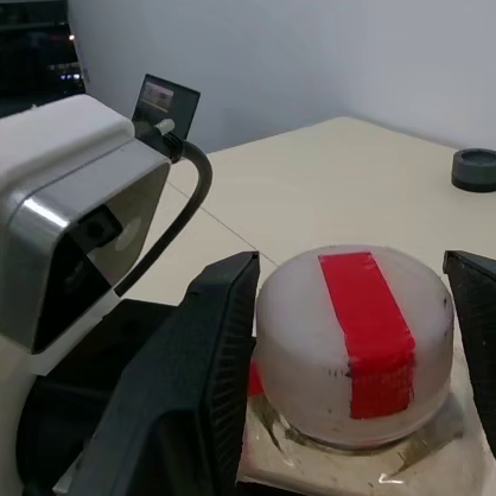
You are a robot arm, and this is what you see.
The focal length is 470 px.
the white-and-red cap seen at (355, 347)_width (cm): 3.6
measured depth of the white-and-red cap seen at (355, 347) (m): 0.078
